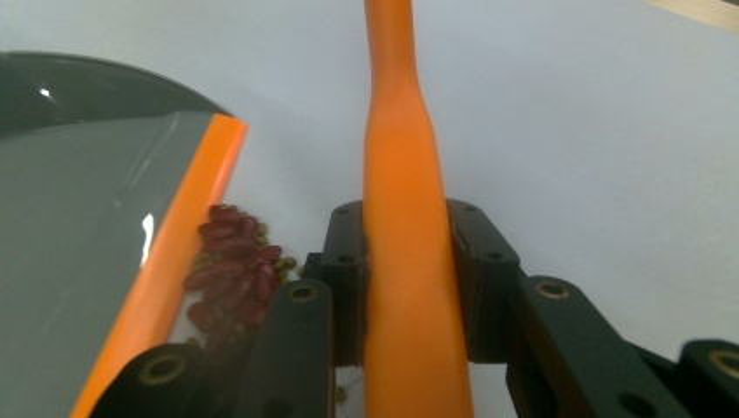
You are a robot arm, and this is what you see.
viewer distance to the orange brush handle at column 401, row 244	8.7 cm
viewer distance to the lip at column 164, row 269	15.1 cm
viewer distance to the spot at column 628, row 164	19.9 cm
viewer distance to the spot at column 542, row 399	6.2 cm
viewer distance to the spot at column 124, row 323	13.9 cm
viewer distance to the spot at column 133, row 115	19.8 cm
